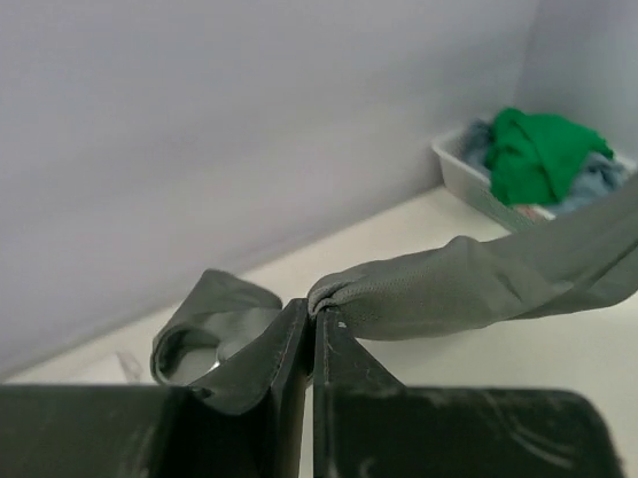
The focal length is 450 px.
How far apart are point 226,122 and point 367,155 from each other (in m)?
0.29

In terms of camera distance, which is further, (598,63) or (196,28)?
(598,63)

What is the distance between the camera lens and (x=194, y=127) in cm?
63.1

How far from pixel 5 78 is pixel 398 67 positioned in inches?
21.85

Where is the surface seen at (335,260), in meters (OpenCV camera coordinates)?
(0.030, 0.040, 0.810)

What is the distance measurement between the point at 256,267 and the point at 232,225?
0.308 ft

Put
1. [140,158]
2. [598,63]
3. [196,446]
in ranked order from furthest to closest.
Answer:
[598,63], [140,158], [196,446]

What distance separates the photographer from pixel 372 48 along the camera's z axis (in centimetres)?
71.2

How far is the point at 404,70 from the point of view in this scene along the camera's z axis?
770 mm

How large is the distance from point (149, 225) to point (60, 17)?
11.37 inches

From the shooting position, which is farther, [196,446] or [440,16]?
[440,16]

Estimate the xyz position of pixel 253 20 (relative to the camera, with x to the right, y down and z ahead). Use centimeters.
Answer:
(-8.5, -28.3, 59.2)

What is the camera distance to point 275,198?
781 millimetres

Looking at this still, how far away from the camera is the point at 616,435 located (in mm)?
549

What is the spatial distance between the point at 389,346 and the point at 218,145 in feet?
1.29

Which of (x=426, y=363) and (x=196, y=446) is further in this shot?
(x=426, y=363)

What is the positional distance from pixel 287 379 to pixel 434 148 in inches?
34.26

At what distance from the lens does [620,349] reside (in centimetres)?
64.3

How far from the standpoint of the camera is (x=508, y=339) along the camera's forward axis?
2.181ft

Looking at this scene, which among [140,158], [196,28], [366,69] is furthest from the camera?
[366,69]

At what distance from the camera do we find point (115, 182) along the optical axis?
2.014 ft

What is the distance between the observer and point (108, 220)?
640 mm

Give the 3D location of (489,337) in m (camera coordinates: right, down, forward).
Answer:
(0.260, 0.151, 0.670)
